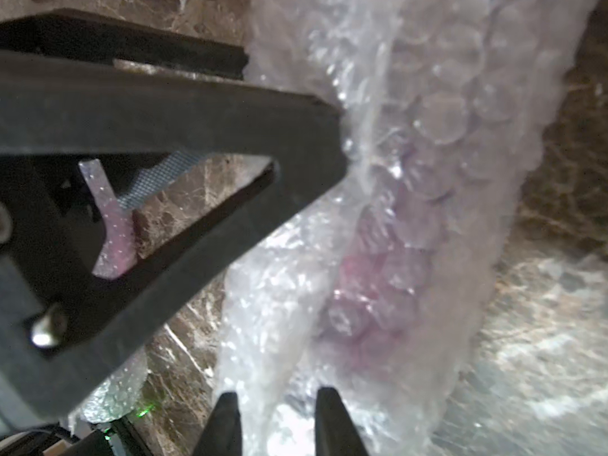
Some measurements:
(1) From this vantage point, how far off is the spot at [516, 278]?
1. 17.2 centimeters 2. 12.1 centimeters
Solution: 2. 12.1 centimeters
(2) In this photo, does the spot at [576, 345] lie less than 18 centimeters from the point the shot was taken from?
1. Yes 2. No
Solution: 1. Yes
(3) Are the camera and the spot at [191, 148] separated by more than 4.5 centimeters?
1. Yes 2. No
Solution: 1. Yes
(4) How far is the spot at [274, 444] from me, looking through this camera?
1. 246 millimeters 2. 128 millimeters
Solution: 2. 128 millimeters
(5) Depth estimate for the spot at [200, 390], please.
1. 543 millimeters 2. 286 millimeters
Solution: 2. 286 millimeters
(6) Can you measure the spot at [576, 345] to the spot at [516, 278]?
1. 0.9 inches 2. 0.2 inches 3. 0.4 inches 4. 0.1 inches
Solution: 1. 0.9 inches
